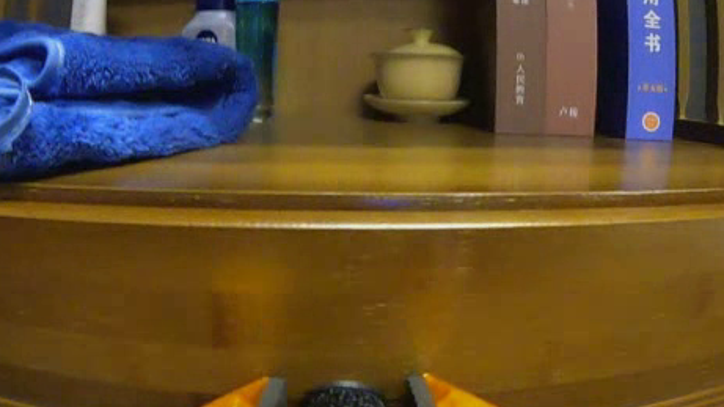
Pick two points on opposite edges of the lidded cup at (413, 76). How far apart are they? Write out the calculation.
Physical size ≈ 6.5 cm
Edge pixels: (376, 76), (460, 76)
Size in the image = 460 − 376 = 84 px
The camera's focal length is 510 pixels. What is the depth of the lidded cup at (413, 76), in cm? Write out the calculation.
Depth = focal length × physical size / size in the image = 510 × 6.5 / 84 = 39.5 cm
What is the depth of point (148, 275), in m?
0.13
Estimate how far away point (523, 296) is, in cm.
13.0
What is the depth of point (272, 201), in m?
0.14
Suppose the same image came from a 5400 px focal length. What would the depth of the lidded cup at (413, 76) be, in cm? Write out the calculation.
Depth = focal length × physical size / size in the image = 5400 × 6.5 / 84 = 417.9 cm
